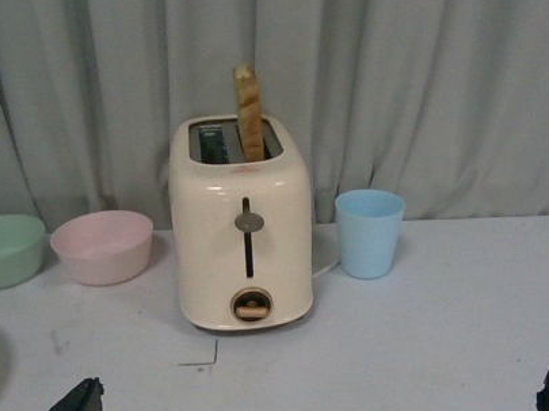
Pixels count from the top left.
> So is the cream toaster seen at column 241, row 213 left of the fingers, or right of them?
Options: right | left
left
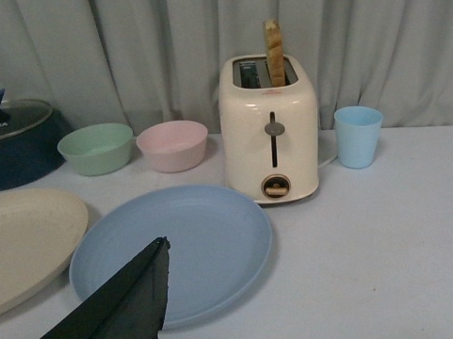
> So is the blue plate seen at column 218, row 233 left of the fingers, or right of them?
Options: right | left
left
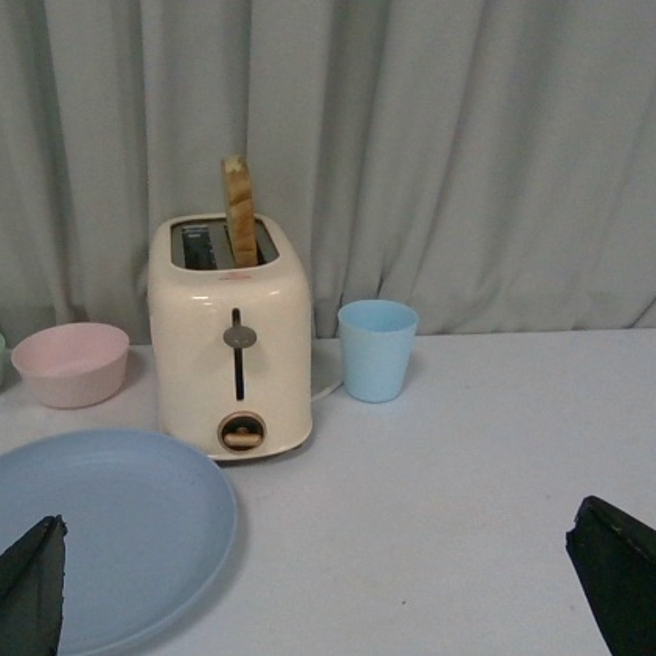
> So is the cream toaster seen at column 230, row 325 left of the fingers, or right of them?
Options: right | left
left
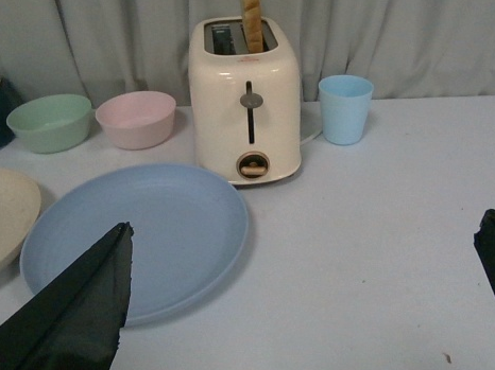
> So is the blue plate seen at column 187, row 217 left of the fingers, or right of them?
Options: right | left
left
